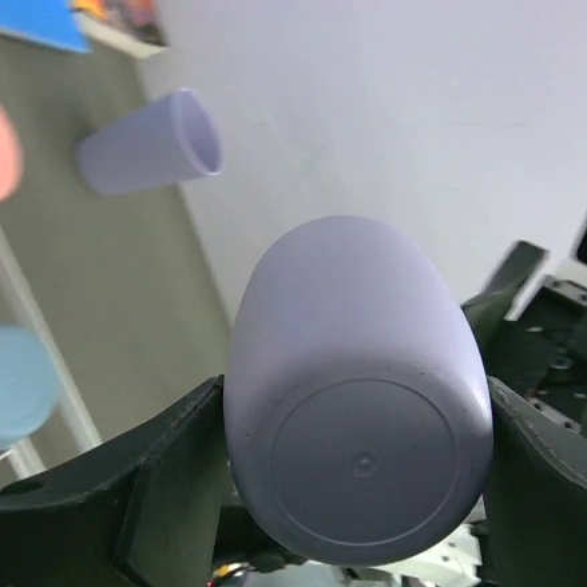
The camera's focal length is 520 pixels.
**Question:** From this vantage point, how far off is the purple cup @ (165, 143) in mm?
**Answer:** 491

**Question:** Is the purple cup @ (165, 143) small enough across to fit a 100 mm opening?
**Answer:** yes

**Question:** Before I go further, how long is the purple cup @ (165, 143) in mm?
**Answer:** 144

